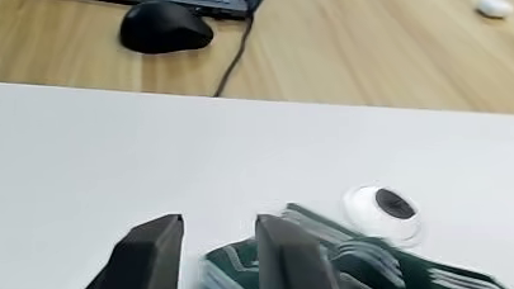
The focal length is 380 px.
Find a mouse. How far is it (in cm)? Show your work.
Pixel: (156, 27)
Opposite edges: (121, 27), (208, 27)
Size in pixels = 208 - 121 = 87 px
True size ≈ 9.0 cm
Distance from the camera = focal length · true size / size in pixels = 380 · 9.0 / 87 = 39.3 cm
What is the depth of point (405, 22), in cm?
52.2
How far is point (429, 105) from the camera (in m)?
0.39
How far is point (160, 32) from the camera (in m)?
0.38
